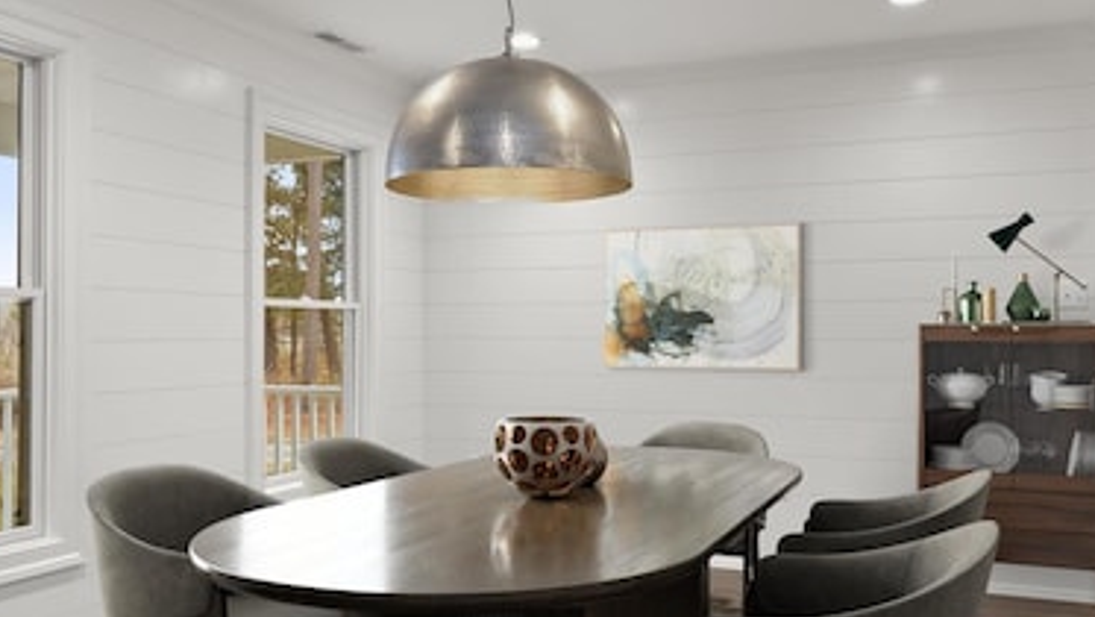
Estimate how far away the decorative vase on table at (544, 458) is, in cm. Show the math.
Edges: (493, 458), (608, 458)
Physical span ~ 29.1 cm
Apparent span = 608 - 493 = 115 px
Focal length ~ 1040 px
Depth = focal length * physical span / apparent span = 1040 * 29.1 / 115 = 263.2 cm
